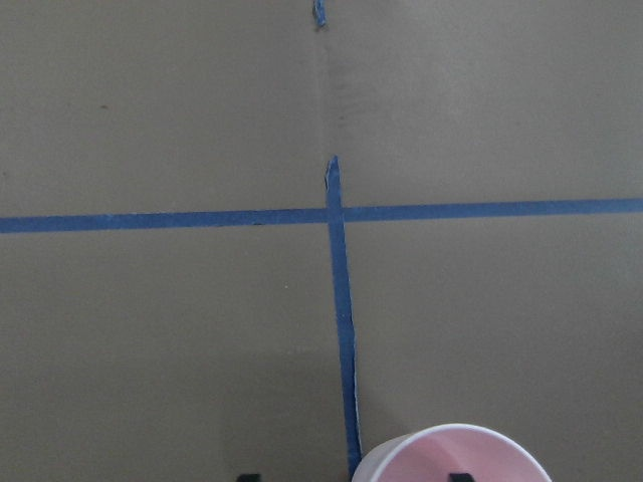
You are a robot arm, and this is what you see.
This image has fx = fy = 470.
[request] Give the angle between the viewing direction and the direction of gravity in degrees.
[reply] 19
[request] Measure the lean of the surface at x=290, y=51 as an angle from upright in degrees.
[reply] 90
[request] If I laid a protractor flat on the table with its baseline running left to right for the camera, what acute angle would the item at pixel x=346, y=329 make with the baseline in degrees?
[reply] 86
